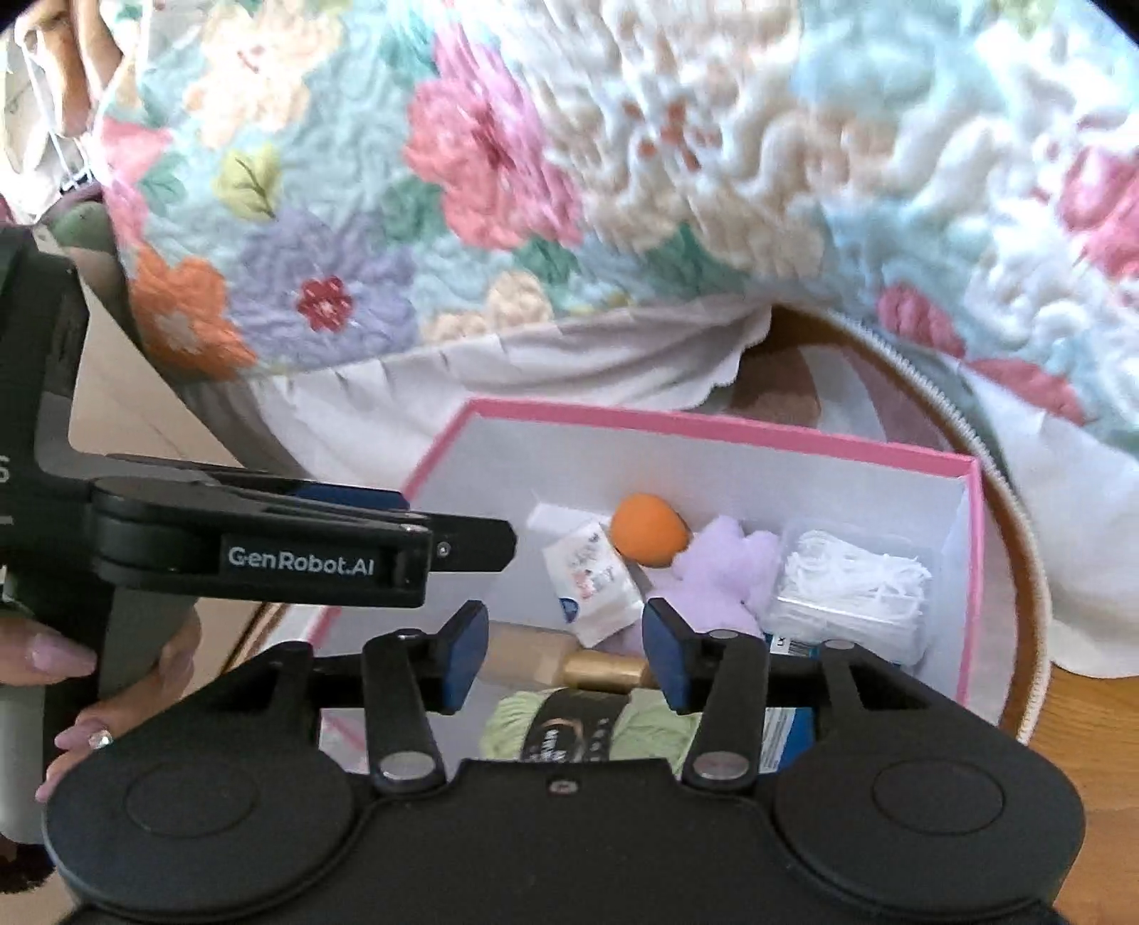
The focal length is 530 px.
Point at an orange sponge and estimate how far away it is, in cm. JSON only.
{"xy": [646, 531], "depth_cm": 30.1}
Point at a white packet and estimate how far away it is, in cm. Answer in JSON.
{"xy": [599, 595], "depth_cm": 27.8}
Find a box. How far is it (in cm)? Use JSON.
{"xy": [547, 467], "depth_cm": 33.8}
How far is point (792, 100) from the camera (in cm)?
11.6
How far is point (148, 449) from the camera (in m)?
0.321
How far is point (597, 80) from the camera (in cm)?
15.1
